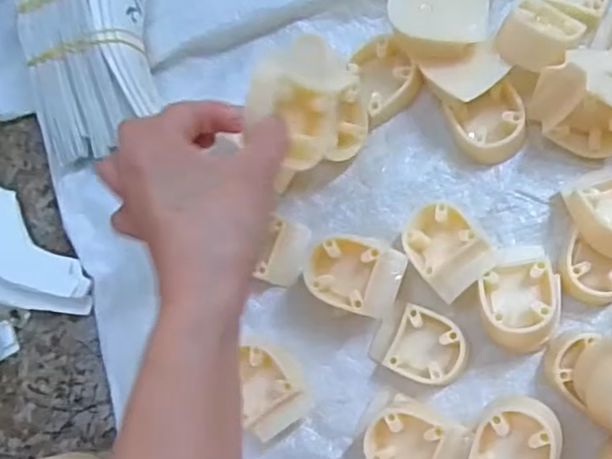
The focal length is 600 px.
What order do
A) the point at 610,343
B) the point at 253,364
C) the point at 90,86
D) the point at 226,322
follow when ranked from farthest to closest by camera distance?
the point at 90,86 > the point at 253,364 > the point at 610,343 > the point at 226,322

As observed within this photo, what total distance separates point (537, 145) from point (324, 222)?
15.5 centimetres

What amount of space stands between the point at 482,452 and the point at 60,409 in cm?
30.8

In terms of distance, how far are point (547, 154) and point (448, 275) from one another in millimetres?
112

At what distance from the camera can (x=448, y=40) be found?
0.395 metres

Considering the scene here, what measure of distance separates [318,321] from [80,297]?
171 mm

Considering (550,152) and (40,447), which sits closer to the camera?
(550,152)

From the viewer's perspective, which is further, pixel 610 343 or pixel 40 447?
pixel 40 447

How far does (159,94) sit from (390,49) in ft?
0.563

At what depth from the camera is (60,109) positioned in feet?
1.499

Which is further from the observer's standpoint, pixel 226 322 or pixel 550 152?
pixel 550 152

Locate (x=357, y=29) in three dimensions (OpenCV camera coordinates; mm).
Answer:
(40, -142, 455)

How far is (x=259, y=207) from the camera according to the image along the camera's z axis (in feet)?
0.927

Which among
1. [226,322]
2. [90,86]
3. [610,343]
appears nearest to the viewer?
[226,322]

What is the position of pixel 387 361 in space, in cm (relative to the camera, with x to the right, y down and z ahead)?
(5.5, 8.8, 38.6)

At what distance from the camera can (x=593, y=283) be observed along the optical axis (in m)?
0.372

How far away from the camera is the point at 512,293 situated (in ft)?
1.201

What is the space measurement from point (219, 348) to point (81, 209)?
24.3cm

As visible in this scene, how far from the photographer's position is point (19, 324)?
1.544ft

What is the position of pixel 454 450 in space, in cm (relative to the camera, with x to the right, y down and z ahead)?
(9.1, 13.6, 34.7)

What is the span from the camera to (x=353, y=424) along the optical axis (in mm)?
399

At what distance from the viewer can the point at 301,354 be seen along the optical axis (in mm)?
420

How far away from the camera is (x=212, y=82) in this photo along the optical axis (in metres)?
0.472
